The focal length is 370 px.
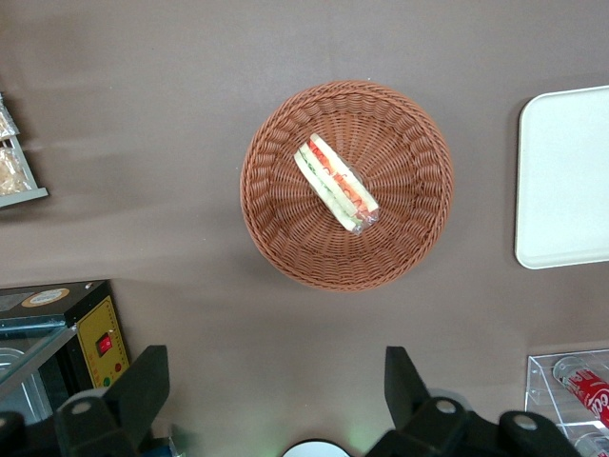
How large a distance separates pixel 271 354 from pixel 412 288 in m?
0.268

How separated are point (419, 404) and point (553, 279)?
24.19 inches

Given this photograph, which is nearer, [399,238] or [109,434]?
[109,434]

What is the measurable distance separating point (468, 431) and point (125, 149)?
22.79 inches

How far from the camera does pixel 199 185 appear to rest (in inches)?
22.19

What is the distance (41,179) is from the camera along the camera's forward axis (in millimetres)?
563

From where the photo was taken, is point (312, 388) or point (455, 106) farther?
point (312, 388)

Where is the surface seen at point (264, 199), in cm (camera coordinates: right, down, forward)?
(-6.3, -5.0, 54.2)

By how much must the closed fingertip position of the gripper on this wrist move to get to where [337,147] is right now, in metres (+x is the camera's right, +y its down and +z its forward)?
(0.055, -0.175, 0.360)

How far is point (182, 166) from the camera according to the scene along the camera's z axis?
21.87 inches

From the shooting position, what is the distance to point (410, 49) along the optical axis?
50.8 centimetres

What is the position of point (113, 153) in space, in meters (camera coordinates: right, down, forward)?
(-0.291, -0.120, 0.552)

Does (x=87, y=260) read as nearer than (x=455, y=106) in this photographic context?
No

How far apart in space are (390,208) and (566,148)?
27.2cm

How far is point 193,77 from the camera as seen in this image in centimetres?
52.1

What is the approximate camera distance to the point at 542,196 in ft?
1.842

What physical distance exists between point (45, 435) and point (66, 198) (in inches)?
22.51

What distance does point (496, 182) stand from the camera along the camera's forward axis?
0.559 metres

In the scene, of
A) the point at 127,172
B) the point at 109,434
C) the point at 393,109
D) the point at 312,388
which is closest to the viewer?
the point at 109,434

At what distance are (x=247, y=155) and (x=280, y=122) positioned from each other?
0.061m

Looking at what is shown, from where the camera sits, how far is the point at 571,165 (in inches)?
21.56

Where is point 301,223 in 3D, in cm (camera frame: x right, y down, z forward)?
(-0.9, -1.6, 56.7)

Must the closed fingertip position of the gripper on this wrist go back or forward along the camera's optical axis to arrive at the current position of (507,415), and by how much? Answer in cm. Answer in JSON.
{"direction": "back", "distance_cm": 6.4}

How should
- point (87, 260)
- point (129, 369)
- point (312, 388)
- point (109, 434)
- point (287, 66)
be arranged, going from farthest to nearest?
point (312, 388) > point (87, 260) > point (287, 66) > point (129, 369) > point (109, 434)

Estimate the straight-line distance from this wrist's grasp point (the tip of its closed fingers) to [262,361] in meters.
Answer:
0.520

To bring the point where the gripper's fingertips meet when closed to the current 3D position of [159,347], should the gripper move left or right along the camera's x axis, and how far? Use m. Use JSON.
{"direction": "left", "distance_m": 0.046}

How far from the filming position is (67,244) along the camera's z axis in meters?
0.592
